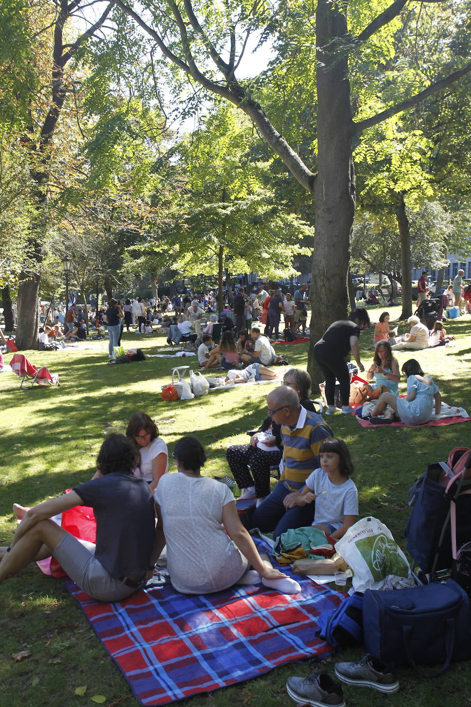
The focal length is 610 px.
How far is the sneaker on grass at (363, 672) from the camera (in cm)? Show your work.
Endpoints: (334, 665), (398, 682)
Physical span ≈ 34.7 cm
Span in pixels = sqrt((398 - 334)^2 + (682 - 665)^2) = 66 px
Distance from the camera = focal length * physical span / span in pixels = 610 * 34.7 / 66 = 320.7 cm
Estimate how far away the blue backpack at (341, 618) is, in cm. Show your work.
Endpoints: (352, 593), (352, 647)
Physical span ≈ 31.5 cm
Span in pixels = 647 - 593 = 54 px
Distance from the camera = focal length * physical span / span in pixels = 610 * 31.5 / 54 = 355.8 cm
